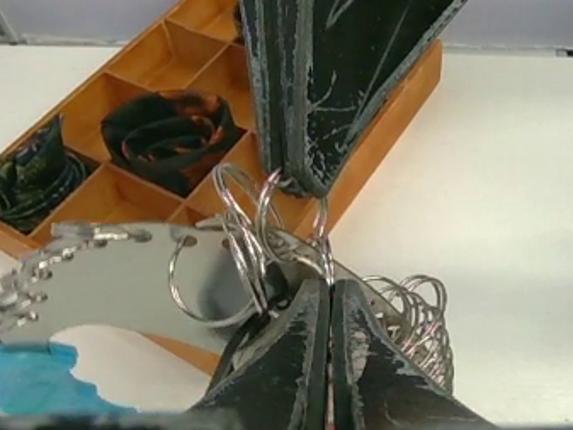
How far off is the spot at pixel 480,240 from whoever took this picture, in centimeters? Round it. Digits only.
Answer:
50
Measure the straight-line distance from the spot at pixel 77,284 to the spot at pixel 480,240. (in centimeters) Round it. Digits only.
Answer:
40
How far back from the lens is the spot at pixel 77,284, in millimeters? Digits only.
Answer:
155
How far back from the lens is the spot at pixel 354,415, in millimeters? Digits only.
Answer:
77
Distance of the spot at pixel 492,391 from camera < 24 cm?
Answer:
no
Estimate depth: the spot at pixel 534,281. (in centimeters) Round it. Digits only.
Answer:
48
